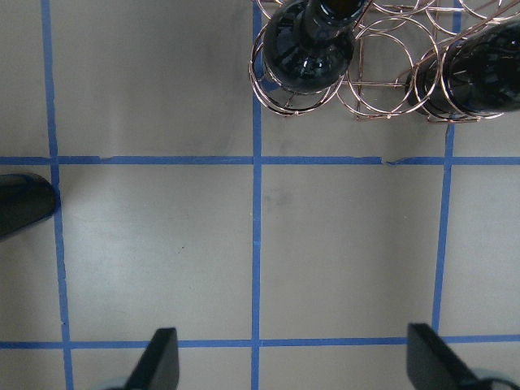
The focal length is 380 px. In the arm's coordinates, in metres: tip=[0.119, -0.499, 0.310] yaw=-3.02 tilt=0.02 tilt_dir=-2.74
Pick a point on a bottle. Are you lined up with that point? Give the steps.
Bottle: pixel (309, 34)
Spot straight below the gripper: (266, 220)
Gap right in the image ≈ 0.025 m
Gap up in the image ≈ 0.154 m
Image right, in the arm's axes = (cos(yaw), sin(yaw)) = (cos(-3.02), sin(-3.02)) = (-0.993, -0.121)
Image up, in the arm's axes = (-sin(yaw), cos(yaw)) = (0.121, -0.993)
Move = gap right · image right + gap up · image up = 0.025 · (-0.993, -0.121) + 0.154 · (0.121, -0.993) = (-0.006, -0.156) m
Target = tip + move = (0.119, -0.499) + (-0.006, -0.156) = (0.113, -0.655) m
Length of the move = √((-0.006)² + (-0.156)²) = 0.156 m
Lined up (within 0.02 m)? 0.156 ≥ 0.02, so no
